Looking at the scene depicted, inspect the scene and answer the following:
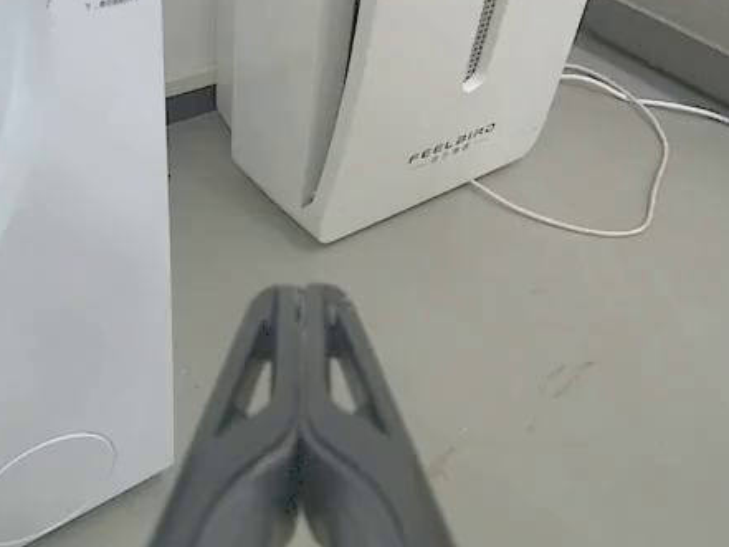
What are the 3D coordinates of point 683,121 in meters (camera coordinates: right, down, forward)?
(0.504, -0.242, 1.309)

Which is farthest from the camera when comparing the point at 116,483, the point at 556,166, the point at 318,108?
the point at 556,166

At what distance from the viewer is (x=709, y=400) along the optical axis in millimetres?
876

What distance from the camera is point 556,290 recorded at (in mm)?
976

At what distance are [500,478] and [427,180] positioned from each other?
1.273ft

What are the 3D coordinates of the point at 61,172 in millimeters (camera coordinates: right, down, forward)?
(-164, -54, 425)

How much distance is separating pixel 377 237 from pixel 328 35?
26.7 cm

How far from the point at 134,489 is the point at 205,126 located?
1.935ft

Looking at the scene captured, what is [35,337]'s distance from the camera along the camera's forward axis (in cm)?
48.2

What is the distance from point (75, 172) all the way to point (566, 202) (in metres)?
0.805

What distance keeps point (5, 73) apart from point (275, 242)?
587 mm

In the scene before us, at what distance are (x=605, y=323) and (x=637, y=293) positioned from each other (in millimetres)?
76

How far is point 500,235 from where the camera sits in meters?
1.038

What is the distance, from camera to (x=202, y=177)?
1.036 meters

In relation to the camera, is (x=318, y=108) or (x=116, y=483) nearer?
(x=116, y=483)

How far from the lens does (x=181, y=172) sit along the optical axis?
103.2 cm

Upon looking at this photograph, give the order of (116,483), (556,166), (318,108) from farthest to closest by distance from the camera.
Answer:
1. (556,166)
2. (318,108)
3. (116,483)

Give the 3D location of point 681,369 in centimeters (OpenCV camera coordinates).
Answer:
(34.6, 10.6, 90.8)

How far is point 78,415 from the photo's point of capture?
0.552 m

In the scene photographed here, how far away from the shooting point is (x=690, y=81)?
134.1 centimetres

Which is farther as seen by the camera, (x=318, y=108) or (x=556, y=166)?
(x=556, y=166)

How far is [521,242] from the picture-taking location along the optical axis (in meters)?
1.034
